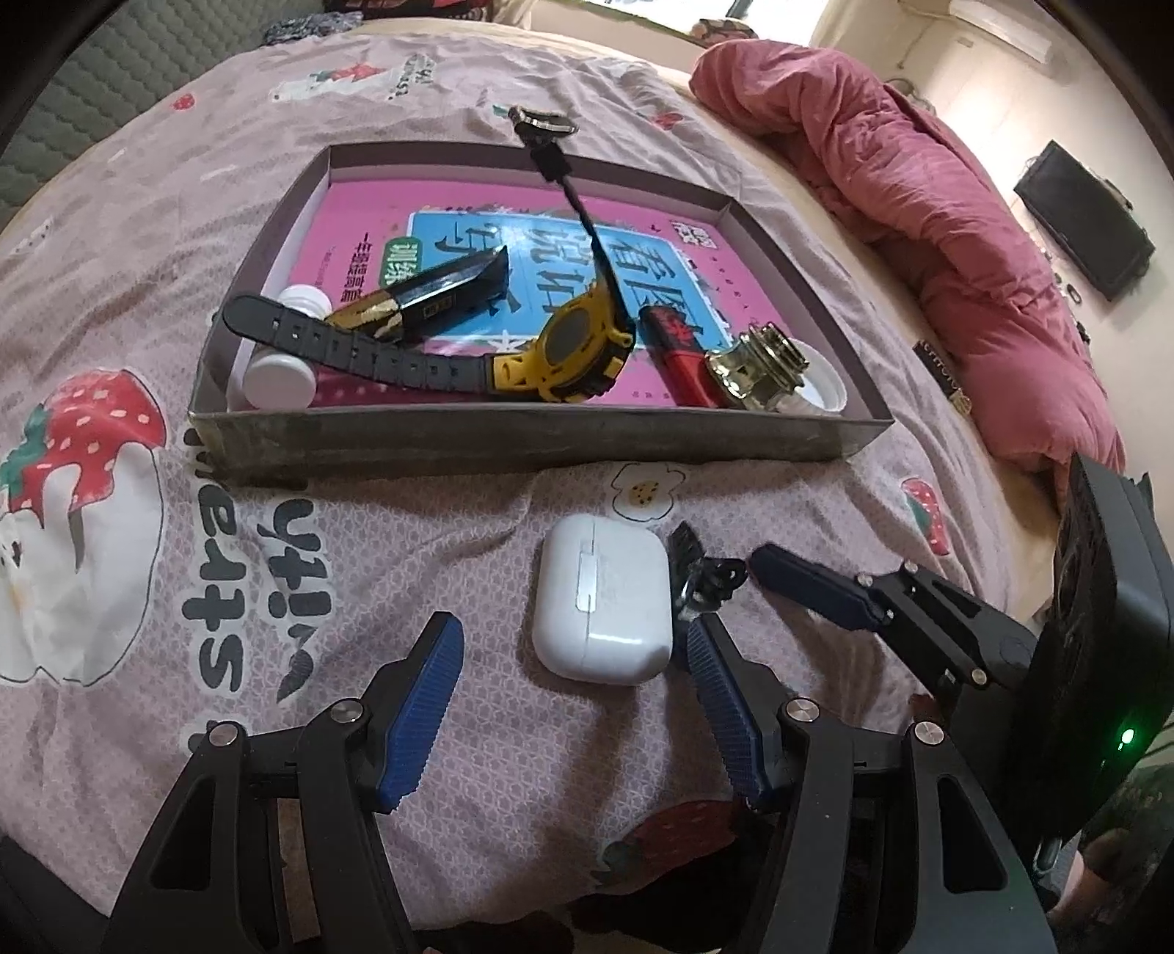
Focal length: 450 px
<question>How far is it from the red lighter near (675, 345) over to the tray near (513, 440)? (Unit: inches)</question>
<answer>3.8 inches</answer>
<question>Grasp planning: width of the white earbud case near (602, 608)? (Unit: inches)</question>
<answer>1.7 inches</answer>
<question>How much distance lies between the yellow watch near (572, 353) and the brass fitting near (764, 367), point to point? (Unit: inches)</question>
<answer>3.2 inches</answer>
